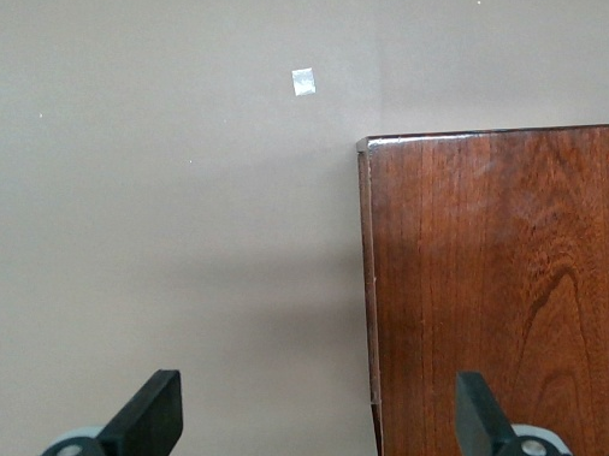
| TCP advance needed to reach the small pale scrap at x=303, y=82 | 407 mm |
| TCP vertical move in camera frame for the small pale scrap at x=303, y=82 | up |
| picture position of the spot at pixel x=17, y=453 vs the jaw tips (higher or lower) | lower |
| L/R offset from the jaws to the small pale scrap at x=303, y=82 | 44 mm left |
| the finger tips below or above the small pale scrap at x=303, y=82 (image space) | below |
